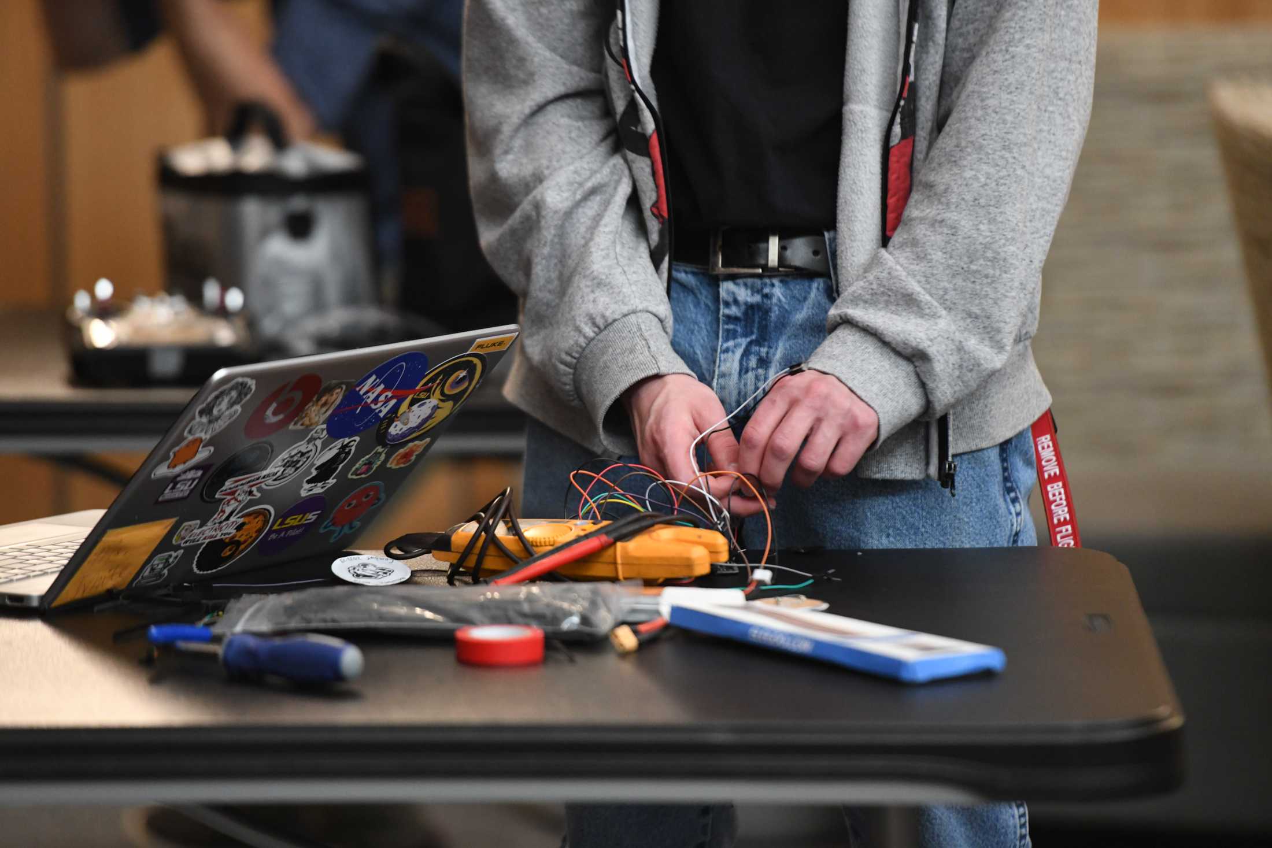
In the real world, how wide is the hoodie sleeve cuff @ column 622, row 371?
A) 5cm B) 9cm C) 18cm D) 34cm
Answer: B
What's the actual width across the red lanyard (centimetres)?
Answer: 2cm
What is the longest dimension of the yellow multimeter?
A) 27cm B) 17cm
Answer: B
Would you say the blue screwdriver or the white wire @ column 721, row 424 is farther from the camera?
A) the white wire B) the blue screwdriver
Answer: A
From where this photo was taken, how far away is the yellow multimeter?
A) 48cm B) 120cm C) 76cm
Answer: B
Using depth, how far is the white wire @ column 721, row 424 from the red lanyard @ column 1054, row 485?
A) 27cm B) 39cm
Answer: A
